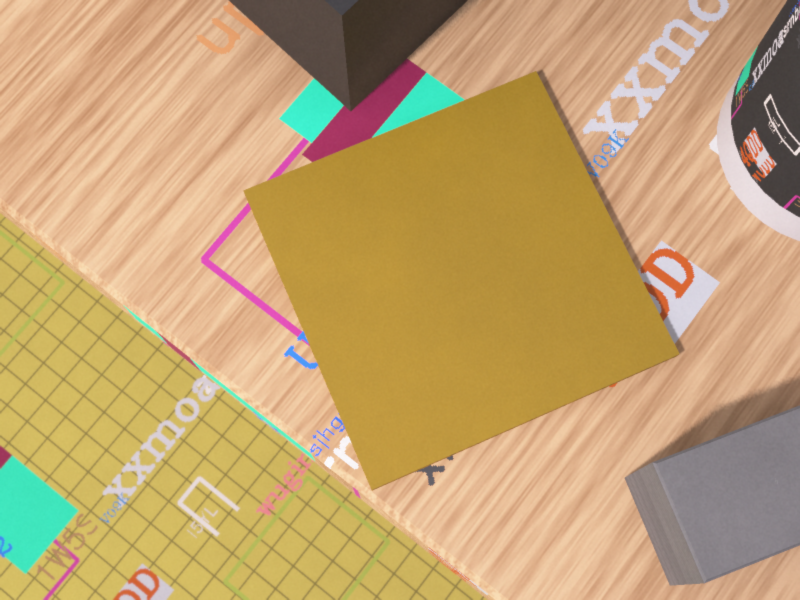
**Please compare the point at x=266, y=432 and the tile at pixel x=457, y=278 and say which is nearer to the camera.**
The tile at pixel x=457, y=278.

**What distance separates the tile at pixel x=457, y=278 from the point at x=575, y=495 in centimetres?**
6.6 cm.

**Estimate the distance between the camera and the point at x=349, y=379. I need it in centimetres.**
31.8 cm.

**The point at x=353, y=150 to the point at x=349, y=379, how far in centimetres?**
6.5 cm.

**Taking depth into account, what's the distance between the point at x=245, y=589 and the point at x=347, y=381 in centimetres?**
62.4 cm.

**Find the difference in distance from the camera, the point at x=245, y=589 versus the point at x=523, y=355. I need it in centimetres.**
58.1 cm.

